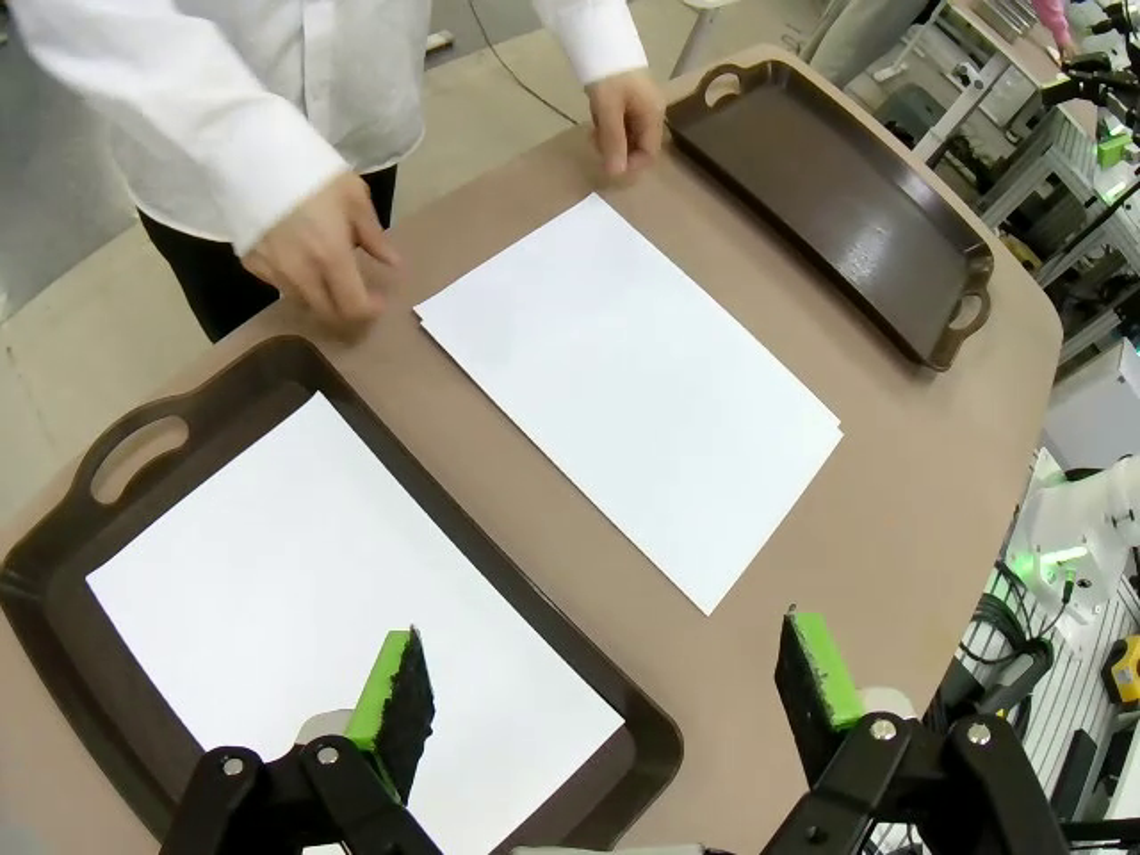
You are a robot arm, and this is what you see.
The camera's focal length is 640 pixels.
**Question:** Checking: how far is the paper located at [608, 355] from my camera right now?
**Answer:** Approximately 49.6cm.

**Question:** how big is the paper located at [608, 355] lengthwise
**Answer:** Approximately 30.7cm.

